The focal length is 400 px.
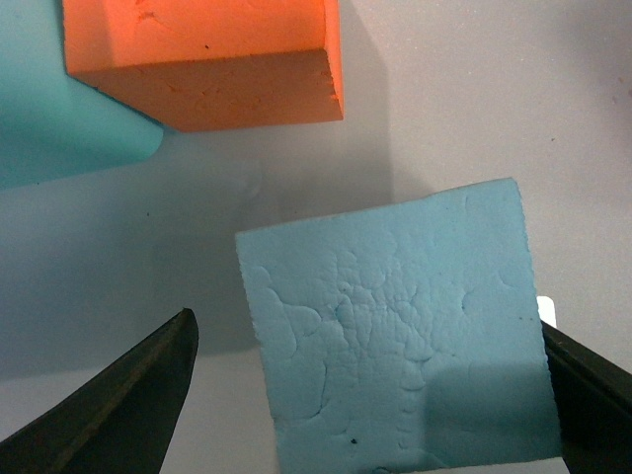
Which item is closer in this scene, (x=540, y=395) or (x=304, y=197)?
(x=540, y=395)

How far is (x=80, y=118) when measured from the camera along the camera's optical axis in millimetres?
105

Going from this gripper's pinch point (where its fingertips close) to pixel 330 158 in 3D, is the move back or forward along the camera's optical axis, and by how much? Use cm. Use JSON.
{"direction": "forward", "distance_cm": 4.6}

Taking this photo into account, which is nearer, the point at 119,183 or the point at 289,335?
the point at 289,335

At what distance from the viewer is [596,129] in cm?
13.9

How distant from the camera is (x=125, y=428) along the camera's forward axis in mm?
71

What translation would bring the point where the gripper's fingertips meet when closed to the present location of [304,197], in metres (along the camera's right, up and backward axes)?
(-0.013, 0.039, -0.047)

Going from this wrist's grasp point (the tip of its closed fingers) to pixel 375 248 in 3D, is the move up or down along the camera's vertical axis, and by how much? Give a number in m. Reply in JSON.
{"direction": "up", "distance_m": 0.020}

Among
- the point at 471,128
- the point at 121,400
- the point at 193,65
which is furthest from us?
the point at 471,128

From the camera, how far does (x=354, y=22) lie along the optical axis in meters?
0.148

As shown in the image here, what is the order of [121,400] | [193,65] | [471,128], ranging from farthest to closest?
[471,128], [193,65], [121,400]

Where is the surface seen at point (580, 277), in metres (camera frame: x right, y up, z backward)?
(0.094, -0.013, -0.139)

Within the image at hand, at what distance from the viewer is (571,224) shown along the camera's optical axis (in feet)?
0.459

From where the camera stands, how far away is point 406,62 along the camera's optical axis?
0.478ft

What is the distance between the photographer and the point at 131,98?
113 mm

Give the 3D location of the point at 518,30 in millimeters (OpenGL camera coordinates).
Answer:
(74, 77, -142)

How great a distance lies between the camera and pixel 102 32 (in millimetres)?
93

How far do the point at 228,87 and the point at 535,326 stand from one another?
0.096m

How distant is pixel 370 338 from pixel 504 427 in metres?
0.032

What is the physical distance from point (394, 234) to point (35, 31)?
0.293ft

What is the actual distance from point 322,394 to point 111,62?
0.299 ft

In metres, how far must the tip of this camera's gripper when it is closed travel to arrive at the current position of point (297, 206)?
0.061

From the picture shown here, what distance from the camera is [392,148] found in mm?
146

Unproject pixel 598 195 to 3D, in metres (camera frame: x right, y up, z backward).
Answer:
(0.101, 0.017, -0.139)

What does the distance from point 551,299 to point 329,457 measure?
103 mm
